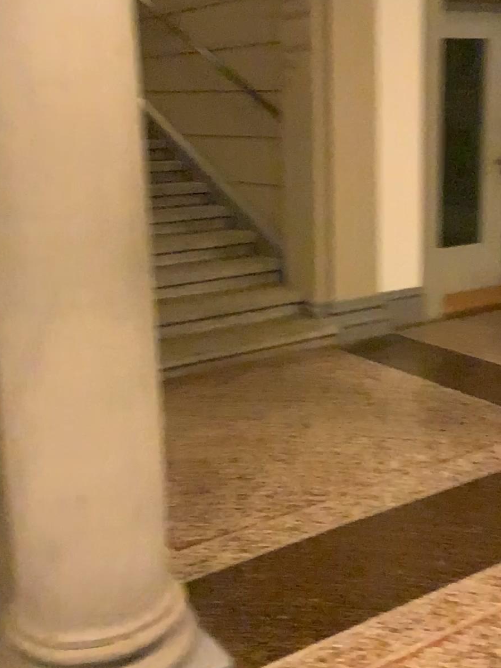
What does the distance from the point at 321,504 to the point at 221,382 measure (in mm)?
1574

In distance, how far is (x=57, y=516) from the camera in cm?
216

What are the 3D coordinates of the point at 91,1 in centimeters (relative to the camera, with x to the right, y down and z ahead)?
(-35, -73, 194)

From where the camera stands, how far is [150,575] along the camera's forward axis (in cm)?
231

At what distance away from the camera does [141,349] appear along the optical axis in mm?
2193

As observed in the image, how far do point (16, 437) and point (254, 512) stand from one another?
1.41 m

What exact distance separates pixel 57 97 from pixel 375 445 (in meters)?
2.43

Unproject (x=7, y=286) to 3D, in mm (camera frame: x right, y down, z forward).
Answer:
(-543, -108, 2016)

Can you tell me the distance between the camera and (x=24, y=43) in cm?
188

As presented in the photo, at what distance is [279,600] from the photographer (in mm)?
2736

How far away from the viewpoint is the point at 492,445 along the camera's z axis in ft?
12.6

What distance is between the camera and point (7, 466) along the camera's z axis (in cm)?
215

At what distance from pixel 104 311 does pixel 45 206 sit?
280 millimetres

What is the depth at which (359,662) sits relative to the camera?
2409mm

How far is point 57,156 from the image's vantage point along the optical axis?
1962 mm

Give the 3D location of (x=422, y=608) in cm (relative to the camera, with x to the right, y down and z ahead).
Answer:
(51, 81, 264)
